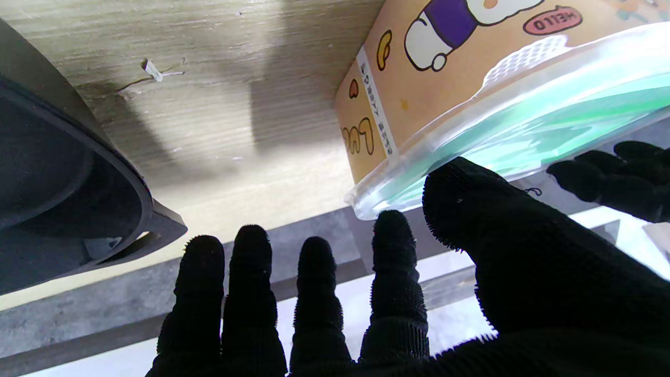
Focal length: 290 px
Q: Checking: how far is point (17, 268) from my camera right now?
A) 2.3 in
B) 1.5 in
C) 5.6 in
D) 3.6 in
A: C
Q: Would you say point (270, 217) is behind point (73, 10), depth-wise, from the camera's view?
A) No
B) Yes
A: B
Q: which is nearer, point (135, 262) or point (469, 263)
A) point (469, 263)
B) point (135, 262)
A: B
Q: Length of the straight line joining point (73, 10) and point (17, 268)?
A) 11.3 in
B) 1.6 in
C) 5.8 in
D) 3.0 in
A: C
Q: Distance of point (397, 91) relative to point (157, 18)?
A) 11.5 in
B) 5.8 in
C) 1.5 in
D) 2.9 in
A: D
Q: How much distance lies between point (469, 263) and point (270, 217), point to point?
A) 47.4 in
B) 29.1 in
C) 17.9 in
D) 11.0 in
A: D
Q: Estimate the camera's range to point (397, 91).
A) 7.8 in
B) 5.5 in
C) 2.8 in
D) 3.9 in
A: D
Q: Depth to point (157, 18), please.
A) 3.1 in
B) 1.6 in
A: A
